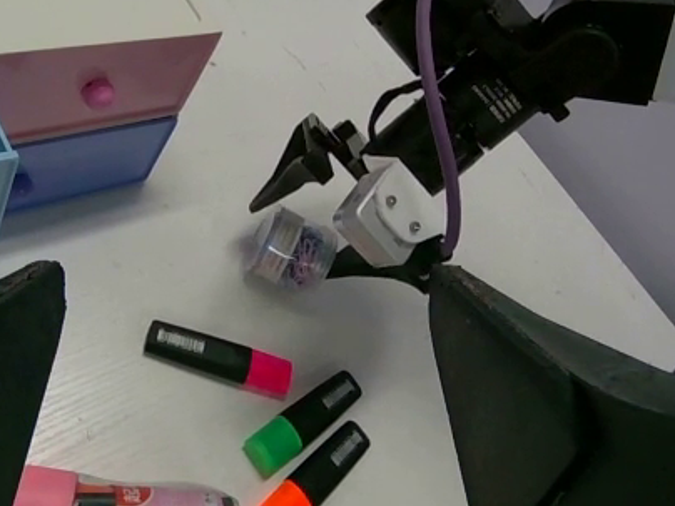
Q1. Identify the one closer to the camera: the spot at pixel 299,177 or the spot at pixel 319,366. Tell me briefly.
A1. Pretty sure it's the spot at pixel 299,177.

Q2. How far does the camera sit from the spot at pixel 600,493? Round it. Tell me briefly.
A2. I'd say 8 cm.

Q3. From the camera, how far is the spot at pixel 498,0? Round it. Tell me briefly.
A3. That's 38 cm.

